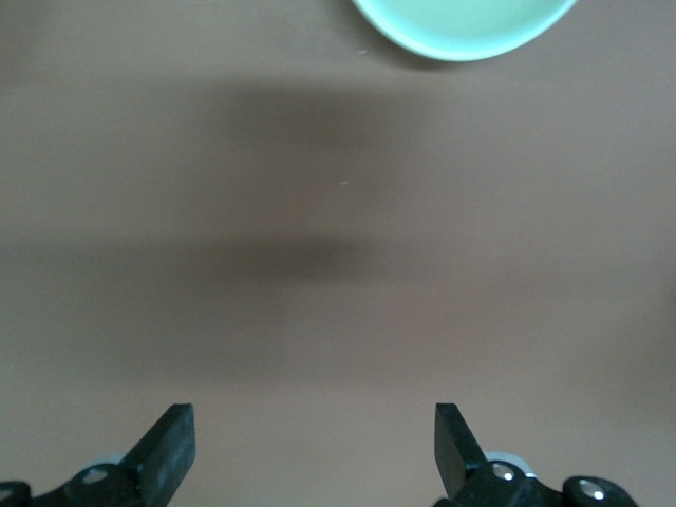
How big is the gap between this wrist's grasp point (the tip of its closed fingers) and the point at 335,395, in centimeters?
21.8

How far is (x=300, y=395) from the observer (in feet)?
1.213

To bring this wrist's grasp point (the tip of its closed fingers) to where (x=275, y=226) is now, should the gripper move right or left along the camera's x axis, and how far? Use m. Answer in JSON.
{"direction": "left", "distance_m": 0.037}

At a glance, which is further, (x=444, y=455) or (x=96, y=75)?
(x=96, y=75)

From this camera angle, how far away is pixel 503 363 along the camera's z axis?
36.9 cm

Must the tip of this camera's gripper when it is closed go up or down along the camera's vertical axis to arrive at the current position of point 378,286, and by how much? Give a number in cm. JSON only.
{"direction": "up", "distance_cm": 4.0}

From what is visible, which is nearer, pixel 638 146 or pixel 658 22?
pixel 658 22

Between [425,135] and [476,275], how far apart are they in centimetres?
12.0

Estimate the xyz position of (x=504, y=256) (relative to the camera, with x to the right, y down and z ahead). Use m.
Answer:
(0.127, -0.001, 0.319)

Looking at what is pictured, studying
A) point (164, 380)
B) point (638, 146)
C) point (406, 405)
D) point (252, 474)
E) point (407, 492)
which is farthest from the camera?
point (407, 492)

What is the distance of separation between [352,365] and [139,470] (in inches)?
10.06

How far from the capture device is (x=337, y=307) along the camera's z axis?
330 mm

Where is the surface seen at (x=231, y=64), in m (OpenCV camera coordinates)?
(-0.067, -0.117, 0.247)

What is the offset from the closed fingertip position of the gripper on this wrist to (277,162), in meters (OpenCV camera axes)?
(-0.033, -0.127, 0.111)

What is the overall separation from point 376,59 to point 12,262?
294 mm

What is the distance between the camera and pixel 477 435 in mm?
409

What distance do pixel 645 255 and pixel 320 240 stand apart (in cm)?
26.2

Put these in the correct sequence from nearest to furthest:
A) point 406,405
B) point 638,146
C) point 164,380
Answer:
point 638,146 → point 164,380 → point 406,405

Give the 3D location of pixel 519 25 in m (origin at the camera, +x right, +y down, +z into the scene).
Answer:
(0.094, -0.123, 0.215)

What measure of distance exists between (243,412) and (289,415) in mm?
43

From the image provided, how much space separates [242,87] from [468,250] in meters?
0.198

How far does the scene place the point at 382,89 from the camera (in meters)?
0.259

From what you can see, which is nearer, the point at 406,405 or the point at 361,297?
the point at 361,297

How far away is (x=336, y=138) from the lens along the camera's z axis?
0.889ft

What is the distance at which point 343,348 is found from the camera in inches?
13.73

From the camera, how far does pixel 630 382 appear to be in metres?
0.390

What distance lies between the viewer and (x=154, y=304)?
0.319m
